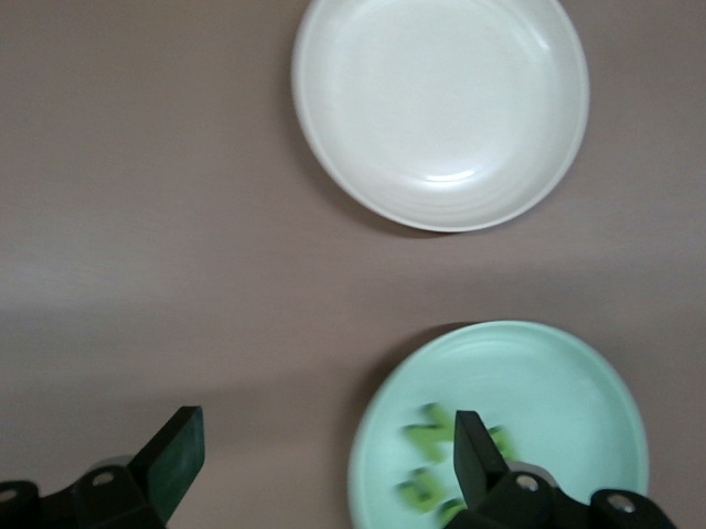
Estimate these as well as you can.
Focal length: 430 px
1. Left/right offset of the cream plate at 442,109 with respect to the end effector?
Approximately 7.1cm to the right.
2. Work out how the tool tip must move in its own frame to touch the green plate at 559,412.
You'd move 15.3cm to the right, 5.0cm down and 13.0cm forward.
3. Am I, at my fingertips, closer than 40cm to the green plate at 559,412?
yes
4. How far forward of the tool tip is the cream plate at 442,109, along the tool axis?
Something like 15.1cm.
